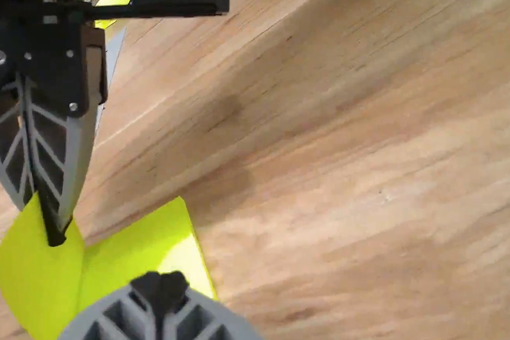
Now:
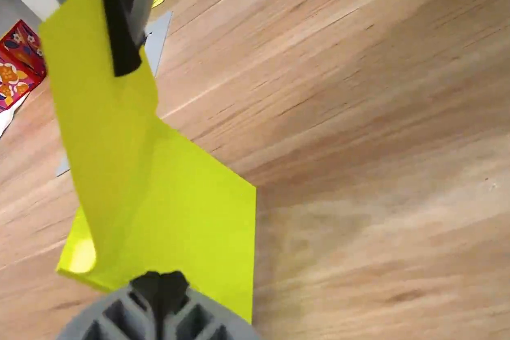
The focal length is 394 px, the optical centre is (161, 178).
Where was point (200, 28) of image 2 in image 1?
[148, 45]
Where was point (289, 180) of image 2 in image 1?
[208, 199]
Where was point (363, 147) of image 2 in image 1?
[272, 163]
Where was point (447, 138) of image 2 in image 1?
[347, 150]
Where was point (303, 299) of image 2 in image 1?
hidden
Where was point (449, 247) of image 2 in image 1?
[340, 263]
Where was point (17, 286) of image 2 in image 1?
out of view
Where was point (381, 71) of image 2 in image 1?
[294, 83]
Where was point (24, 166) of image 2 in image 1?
out of view
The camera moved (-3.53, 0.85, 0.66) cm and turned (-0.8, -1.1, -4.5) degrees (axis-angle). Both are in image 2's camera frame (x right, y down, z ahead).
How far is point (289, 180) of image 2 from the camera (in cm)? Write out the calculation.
In image 1: (208, 199)
Lens distortion: small
Corrected for the turn = (208, 199) rotated by (0.8, 1.1, 4.5) degrees = (214, 197)
Parallax in x = 214 − 289 = -75 px
Pixels from centre = 214 − 161 = 53 px
Depth = (focal length × move right − pixels from centre × move ahead) ÷ parallax = (394 × (-3.53) − 53 × 0.66) ÷ (-75) = (-1390.82 − 34.98) ÷ (-75) = -1425.8 ÷ (-75) = 19.0 cm
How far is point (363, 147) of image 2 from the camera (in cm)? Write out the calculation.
In image 1: (272, 163)
Lens distortion: small
Corrected for the turn = (272, 163) rotated by (0.8, 1.1, 4.5) degrees = (281, 167)
Parallax in x = 281 − 363 = -82 px
Pixels from centre = 281 − 161 = 120 px
Depth = (focal length × move right − pixels from centre × move ahead) ÷ parallax = (394 × (-3.53) − 120 × 0.66) ÷ (-82) = (-1390.82 − 79.2) ÷ (-82) = -1470.02 ÷ (-82) = 17.9 cm
